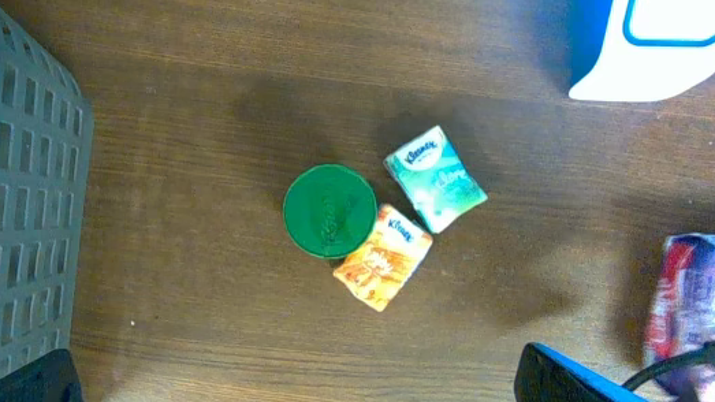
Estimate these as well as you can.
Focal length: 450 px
Q1. How far must the arm move sideways so the gripper is aligned with the green lid at (x=331, y=207)?
A1. right: 2.1 centimetres

Q2. Is the target, the teal packet at (x=425, y=166), left or right of where the fingers are?
A2. right

Q3. how much further forward from fingertips to the teal packet at (x=425, y=166)
A3. about 27.1 centimetres

Q4. What advance is still needed to bring the fingertips level with the green lid at (x=331, y=207)?
A4. about 21.0 centimetres

